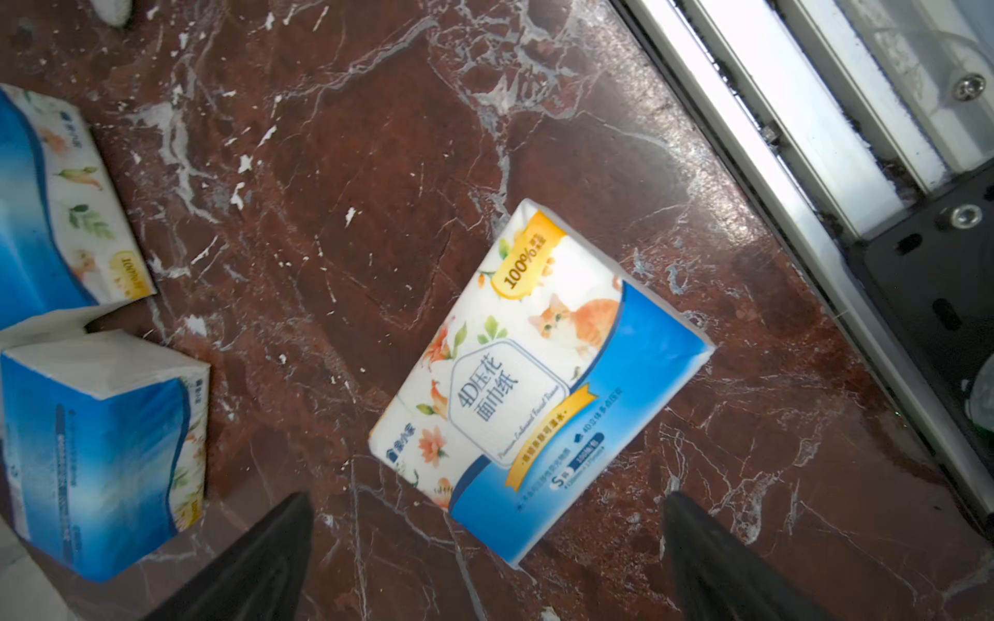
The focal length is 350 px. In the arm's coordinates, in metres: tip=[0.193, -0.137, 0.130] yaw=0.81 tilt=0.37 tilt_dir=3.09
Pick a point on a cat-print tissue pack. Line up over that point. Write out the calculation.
Cat-print tissue pack: pixel (560, 354)
Going straight down, the gripper lands at: (525, 418)
Gap right in the image ~ 0.014 m
Gap up in the image ~ 0.026 m
Image right, in the arm's axes = (cos(yaw), sin(yaw)) = (cos(0.81), sin(0.81)) = (0.689, 0.724)
Image up, in the arm's axes = (-sin(yaw), cos(yaw)) = (-0.724, 0.689)
Move = gap right * image right + gap up * image up = 0.014 * (0.689, 0.724) + 0.026 * (-0.724, 0.689) = (-0.009, 0.028) m
Target = tip + move = (0.193, -0.137) + (-0.009, 0.028) = (0.184, -0.109) m
Distance to move = sqrt((-0.009)**2 + 0.028**2) = 0.029 m
Already lined up (within 0.02 m)? 0.029 >= 0.02, so no
